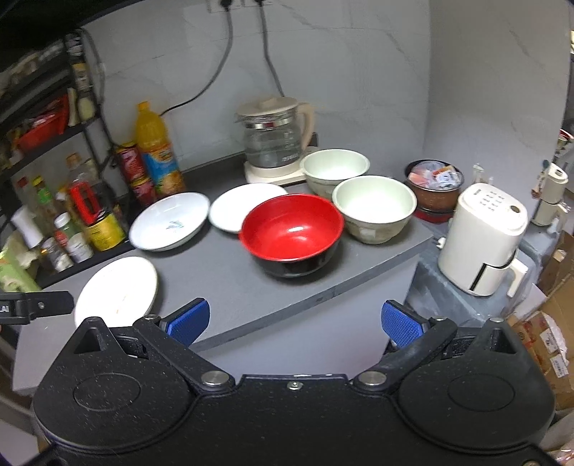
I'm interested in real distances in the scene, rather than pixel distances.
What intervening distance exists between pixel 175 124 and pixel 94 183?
0.273 metres

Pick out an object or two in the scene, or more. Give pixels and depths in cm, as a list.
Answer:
- red bowl (290, 233): 48.5 cm
- cream bowls (335, 169): 62.5 cm
- snack bowl (435, 188): 79.0 cm
- dishes (170, 220): 59.1 cm
- white appliance (484, 240): 51.5 cm
- plate (117, 290): 43.6 cm

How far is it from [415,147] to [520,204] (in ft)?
1.937

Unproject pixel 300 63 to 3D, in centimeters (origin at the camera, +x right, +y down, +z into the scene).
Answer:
(1.6, -49.4, 64.2)

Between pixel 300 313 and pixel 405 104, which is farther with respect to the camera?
pixel 405 104

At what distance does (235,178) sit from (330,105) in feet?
1.231

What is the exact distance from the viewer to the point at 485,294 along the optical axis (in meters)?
0.578

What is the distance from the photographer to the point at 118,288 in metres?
0.440

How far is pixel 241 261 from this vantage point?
47.9 cm

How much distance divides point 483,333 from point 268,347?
1.449ft

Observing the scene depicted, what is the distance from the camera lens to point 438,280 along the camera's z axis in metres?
0.681

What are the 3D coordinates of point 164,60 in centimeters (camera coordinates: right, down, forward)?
(-32.1, -43.8, 49.4)

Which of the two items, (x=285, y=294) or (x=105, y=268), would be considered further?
(x=105, y=268)

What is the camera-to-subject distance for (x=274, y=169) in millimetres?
622

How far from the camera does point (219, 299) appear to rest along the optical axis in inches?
16.47

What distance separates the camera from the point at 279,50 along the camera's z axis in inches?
23.42

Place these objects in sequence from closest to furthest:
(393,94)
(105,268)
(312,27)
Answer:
(105,268), (312,27), (393,94)

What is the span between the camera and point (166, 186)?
61.1 cm
